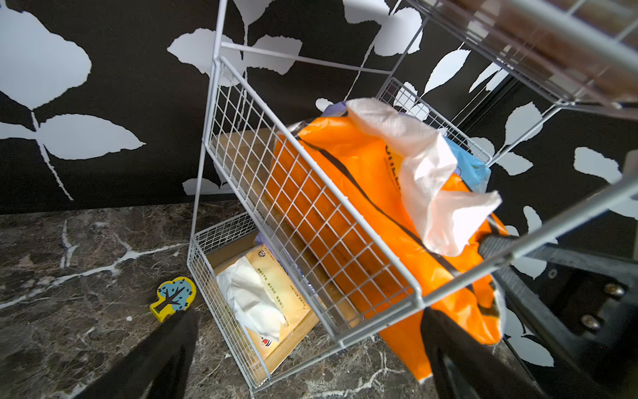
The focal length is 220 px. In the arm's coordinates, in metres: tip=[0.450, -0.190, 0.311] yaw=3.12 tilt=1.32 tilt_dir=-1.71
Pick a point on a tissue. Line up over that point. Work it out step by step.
Tissue: at (424, 180)
Going straight down, the gripper lands: below the image
Error right in the image: about 0.045 m
Error up in the image: about 0.059 m
Image right, in the arm's axes = (cos(yaw), sin(yaw)) = (cos(3.12), sin(3.12)) = (-1.000, 0.022)
Image up, in the arm's axes = (-sin(yaw), cos(yaw)) = (-0.022, -1.000)
Move = error right * image right + error up * image up = 0.045 * (-1.000, 0.022) + 0.059 * (-0.022, -1.000) = (-0.046, -0.058) m
New position = tip + move = (0.450, -0.190) + (-0.046, -0.058) = (0.404, -0.248) m
Distance to move = sqrt((-0.046)^2 + (-0.058)^2) = 0.074 m
Lined up before moving (within 0.02 m)? 0.074 >= 0.02, so no
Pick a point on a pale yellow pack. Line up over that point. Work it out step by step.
Pale yellow pack: at (286, 287)
Going straight down, the gripper lands: below the image
Error right in the image: about 0.056 m
Error up in the image: about 0.123 m
Image right, in the arm's axes = (cos(yaw), sin(yaw)) = (cos(3.12), sin(3.12)) = (-1.000, 0.022)
Image up, in the arm's axes = (-sin(yaw), cos(yaw)) = (-0.022, -1.000)
Move = error right * image right + error up * image up = 0.056 * (-1.000, 0.022) + 0.123 * (-0.022, -1.000) = (-0.059, -0.122) m
New position = tip + move = (0.450, -0.190) + (-0.059, -0.122) = (0.391, -0.312) m
Distance to move = sqrt((-0.059)^2 + (-0.122)^2) = 0.136 m
Lined up before moving (within 0.02 m)? 0.136 >= 0.02, so no
